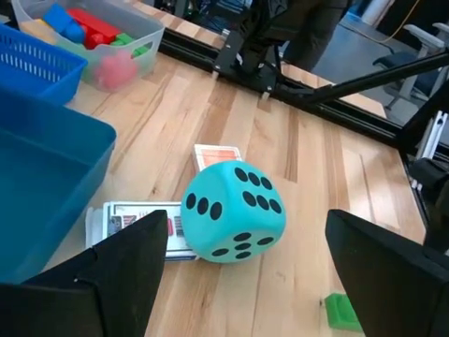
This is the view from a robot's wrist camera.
the cyan dotted die at 232,205 L-R distance from jaws	4mm to the left.
forward distance from the jaw tips along the gripper's axis to the cyan dotted die at 232,205	148mm.
